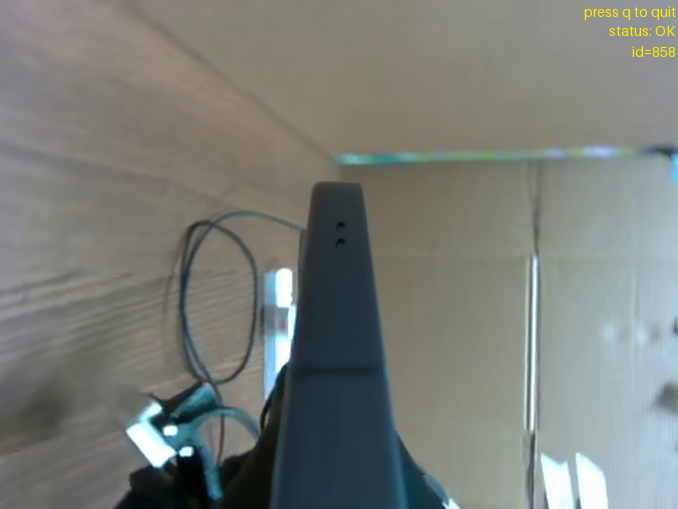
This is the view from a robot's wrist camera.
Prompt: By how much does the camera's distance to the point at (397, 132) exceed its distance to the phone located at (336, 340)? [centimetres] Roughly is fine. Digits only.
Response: 76

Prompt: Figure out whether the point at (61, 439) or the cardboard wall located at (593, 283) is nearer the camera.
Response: point at (61, 439)

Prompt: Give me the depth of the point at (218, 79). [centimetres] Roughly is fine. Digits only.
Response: 59

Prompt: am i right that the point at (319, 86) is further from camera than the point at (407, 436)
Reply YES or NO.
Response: NO

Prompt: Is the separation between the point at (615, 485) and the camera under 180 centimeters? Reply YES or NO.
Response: YES

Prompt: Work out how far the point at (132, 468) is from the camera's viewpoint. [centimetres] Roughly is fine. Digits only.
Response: 44

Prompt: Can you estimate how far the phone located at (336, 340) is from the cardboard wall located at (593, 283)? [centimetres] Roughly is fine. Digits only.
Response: 102

